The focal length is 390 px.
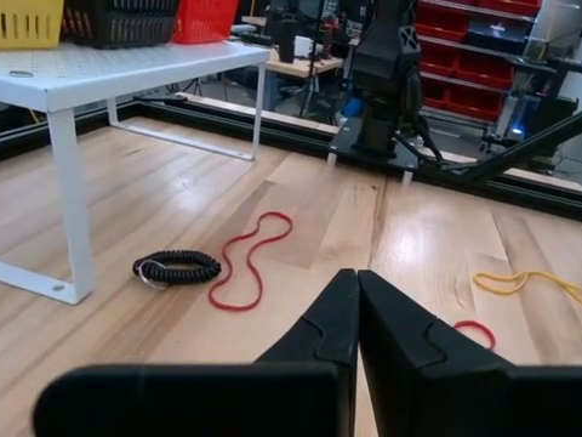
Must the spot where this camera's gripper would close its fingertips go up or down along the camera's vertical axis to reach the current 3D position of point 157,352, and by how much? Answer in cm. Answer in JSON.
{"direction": "down", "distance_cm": 5.8}

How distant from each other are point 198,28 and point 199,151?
0.544 feet

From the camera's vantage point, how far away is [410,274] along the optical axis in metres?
0.34

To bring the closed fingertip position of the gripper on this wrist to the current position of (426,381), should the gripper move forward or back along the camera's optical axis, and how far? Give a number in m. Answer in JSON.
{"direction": "back", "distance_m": 0.055}

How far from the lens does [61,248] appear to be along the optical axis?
0.31 metres

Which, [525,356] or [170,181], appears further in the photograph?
[170,181]

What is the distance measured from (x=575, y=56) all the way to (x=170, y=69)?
3.87 meters

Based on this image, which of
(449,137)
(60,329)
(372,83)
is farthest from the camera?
(449,137)

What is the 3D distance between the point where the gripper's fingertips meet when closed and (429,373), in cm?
5.4

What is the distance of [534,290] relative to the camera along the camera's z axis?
13.30 inches

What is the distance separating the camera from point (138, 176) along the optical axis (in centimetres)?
43.8

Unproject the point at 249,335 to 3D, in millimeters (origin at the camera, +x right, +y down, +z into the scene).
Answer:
(-26, 75, 255)

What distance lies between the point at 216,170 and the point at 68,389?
17.85 inches

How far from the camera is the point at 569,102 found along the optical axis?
2965 mm

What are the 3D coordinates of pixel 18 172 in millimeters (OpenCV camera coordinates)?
(-270, -45, 411)

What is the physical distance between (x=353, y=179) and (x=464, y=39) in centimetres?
365.8

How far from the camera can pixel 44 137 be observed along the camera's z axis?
47.0 centimetres

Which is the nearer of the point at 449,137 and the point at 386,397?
the point at 386,397

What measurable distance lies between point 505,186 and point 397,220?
0.20 meters

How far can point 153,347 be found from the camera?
23.8 cm

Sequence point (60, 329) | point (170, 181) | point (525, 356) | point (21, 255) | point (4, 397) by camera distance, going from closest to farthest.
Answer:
point (4, 397) < point (60, 329) < point (525, 356) < point (21, 255) < point (170, 181)

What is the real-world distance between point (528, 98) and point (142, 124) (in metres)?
3.64

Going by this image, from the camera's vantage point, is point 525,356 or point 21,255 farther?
point 21,255

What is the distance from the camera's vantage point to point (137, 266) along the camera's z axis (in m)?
0.28

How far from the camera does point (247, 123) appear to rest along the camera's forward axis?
0.60m

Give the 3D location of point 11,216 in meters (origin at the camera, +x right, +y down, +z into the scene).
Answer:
(-0.230, -0.001, 0.340)

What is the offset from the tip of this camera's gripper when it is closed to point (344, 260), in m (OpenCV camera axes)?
(0.029, 0.017, 0.236)
